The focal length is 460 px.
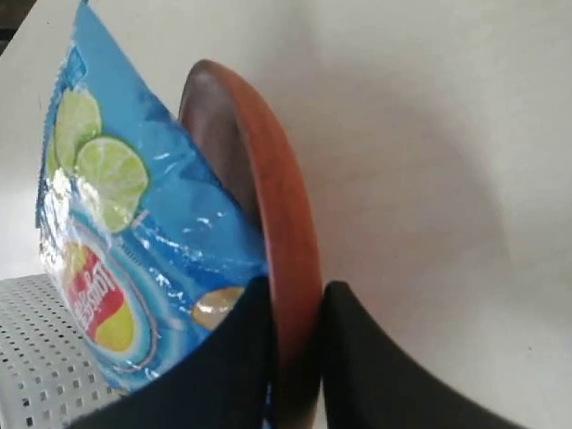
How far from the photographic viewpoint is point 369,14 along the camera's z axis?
5.44 inches

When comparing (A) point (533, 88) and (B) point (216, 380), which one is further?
(A) point (533, 88)

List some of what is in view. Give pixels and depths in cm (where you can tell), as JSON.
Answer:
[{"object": "bag", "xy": [130, 236]}, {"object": "plate", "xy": [269, 208], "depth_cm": 9.9}]

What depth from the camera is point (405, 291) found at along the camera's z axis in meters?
0.145

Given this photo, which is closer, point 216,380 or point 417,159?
point 216,380

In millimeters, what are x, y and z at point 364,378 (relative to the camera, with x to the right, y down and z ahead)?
(12, 26, 73)

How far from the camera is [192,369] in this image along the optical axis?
7.5 cm

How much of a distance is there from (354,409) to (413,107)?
0.300ft

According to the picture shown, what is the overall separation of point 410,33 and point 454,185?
4.5 cm

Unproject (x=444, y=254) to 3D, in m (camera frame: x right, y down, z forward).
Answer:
(0.046, 0.011, 0.133)

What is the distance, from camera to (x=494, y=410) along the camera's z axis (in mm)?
131

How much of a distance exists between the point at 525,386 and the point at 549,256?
37mm

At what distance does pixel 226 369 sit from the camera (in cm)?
7.4

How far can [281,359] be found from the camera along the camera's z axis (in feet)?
0.313

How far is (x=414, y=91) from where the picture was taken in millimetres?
131

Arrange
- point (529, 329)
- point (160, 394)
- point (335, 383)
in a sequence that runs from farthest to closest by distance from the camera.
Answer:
point (529, 329) → point (335, 383) → point (160, 394)

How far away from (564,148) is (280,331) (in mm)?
78

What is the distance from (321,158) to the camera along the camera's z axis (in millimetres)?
161
